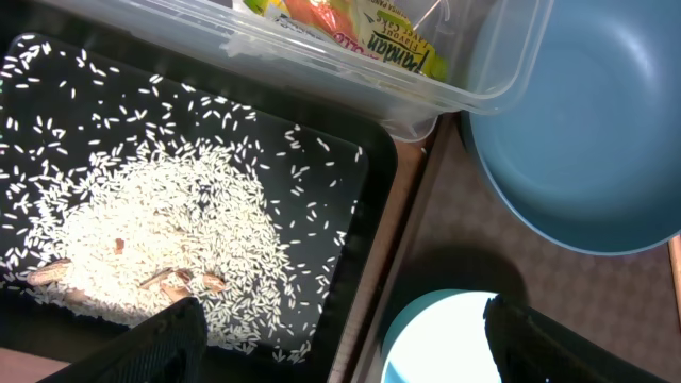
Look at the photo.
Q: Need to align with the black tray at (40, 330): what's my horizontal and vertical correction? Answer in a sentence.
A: Lining the jaws up with the black tray at (40, 330) requires a translation of 19.0 centimeters to the left and 10.1 centimeters down.
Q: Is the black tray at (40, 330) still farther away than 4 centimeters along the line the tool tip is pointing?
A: Yes.
